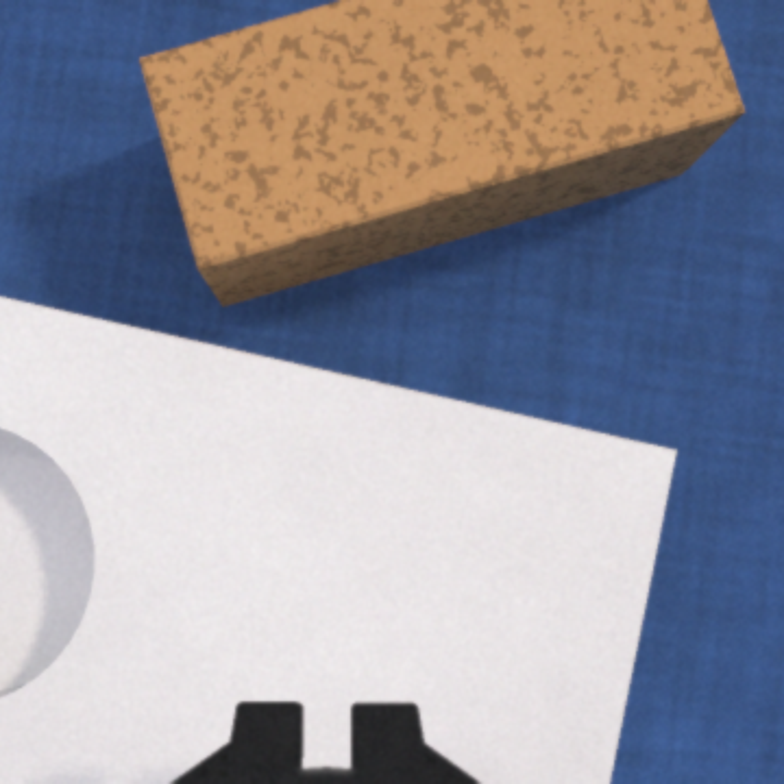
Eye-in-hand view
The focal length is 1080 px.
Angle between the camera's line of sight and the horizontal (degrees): 84
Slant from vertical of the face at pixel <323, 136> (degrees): 90
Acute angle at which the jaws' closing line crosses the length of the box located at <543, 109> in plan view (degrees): 16
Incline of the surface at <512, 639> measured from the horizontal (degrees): 0
